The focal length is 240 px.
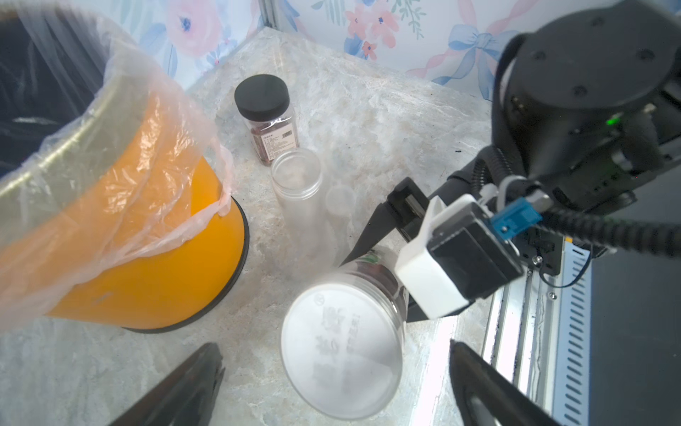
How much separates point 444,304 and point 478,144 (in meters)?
0.48

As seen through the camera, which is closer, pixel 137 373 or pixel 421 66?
pixel 137 373

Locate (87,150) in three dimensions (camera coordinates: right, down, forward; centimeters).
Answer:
(-15.1, -3.8, 14.5)

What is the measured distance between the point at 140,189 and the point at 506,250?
0.23 meters

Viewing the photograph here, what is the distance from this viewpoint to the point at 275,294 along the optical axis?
35.7 cm

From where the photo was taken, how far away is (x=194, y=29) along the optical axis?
53.6 centimetres

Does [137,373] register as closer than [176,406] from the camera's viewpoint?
No

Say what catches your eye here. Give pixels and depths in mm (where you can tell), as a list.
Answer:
- small translucent cap (341,201): 427 mm
- tall slim clear jar (296,176)

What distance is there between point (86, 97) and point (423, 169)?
0.48 m

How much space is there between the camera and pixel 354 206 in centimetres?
42.2

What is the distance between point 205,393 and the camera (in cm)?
8.2

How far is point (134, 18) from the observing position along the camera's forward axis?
0.44 metres

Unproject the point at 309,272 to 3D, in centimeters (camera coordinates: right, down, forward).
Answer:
(-4.1, 8.2, 37.2)

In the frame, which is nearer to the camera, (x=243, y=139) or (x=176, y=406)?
(x=176, y=406)

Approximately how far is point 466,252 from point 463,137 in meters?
0.48

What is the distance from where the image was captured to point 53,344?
1.069 ft

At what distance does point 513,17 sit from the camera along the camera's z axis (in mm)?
472

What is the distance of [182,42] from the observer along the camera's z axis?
0.52 metres
